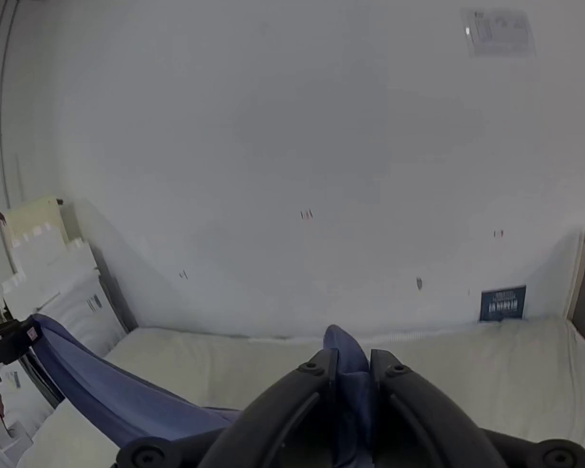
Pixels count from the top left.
Comparing how far pixel (548,328) and pixel (235,327) are from the camera, the nearer is pixel (548,328).
From the viewpoint of this photo, pixel (445,96) is 23.9in away.
The z-distance from the camera to pixel (344,263) is 33.8in.
From the lens, pixel (177,120) is about 33.8in away.
In camera coordinates, pixel (412,3) has a depth of 21.1in.
Pixel (269,109) is at a depth of 30.0in.
